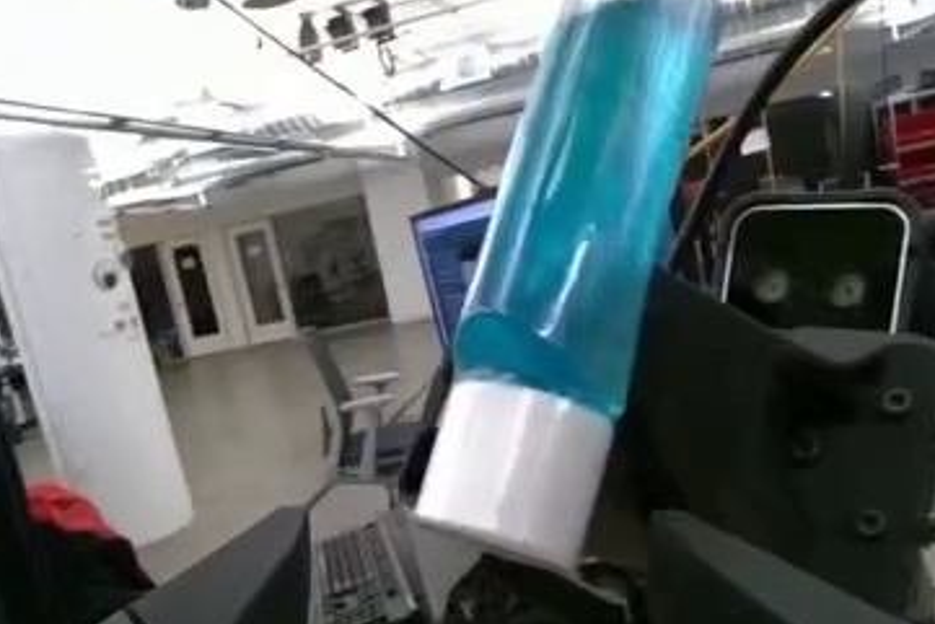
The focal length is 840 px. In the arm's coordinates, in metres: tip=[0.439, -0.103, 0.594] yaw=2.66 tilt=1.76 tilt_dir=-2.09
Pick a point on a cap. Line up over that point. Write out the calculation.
Cap: at (516, 459)
Spot straight below the gripper: (479, 541)
Offset right in the picture: about 0.007 m
Offset up in the picture: about -0.002 m
Picture right, in the arm's axes = (cos(yaw), sin(yaw)) = (cos(2.66), sin(2.66)) = (-0.886, 0.463)
Picture up, in the arm's axes = (-sin(yaw), cos(yaw)) = (-0.463, -0.886)
Move = offset right * picture right + offset up * picture up = 0.007 * (-0.886, 0.463) + (-0.002) * (-0.463, -0.886) = (-0.005, 0.005) m
Goal = tip + move = (0.439, -0.103) + (-0.005, 0.005) = (0.434, -0.098) m
Length of the move = sqrt((-0.005)^2 + 0.005^2) = 0.007 m
Lined up before the move (within 0.02 m)? 0.007 < 0.02, so yes
